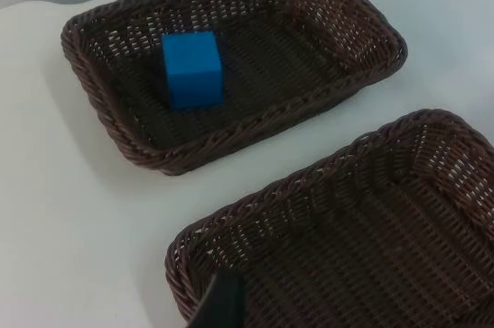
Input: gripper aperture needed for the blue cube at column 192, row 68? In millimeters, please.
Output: around 50 millimeters
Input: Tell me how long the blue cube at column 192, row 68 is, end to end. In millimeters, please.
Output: around 71 millimeters
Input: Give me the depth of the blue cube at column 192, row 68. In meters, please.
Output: around 0.495 meters
